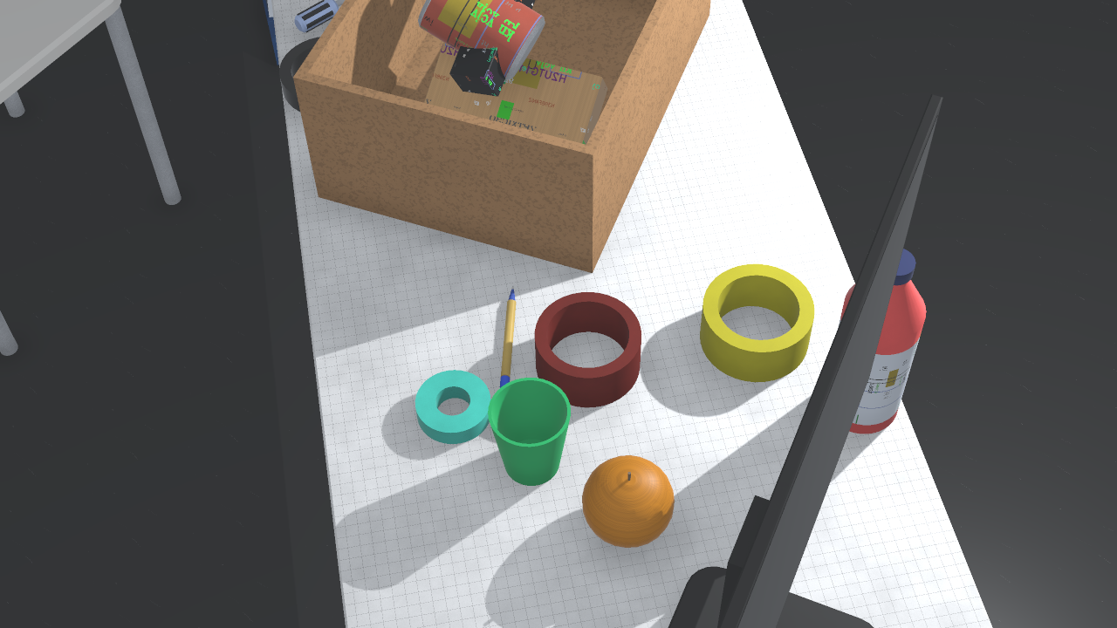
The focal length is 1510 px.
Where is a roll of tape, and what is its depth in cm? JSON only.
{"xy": [589, 319], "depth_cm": 143.8}
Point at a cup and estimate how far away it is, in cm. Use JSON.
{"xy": [530, 423], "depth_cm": 136.1}
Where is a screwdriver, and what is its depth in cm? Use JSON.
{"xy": [317, 15], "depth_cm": 170.5}
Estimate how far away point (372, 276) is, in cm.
149.9
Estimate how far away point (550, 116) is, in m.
1.55
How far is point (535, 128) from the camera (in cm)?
155.3
